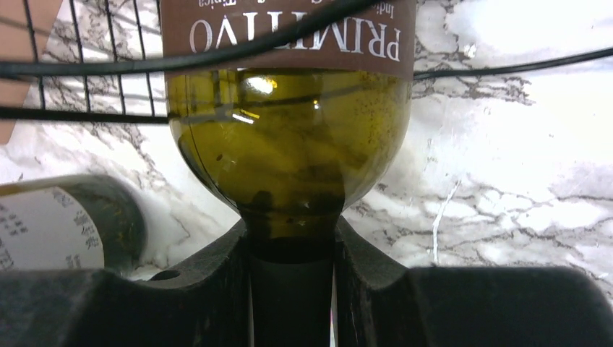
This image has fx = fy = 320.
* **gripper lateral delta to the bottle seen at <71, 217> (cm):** left 11
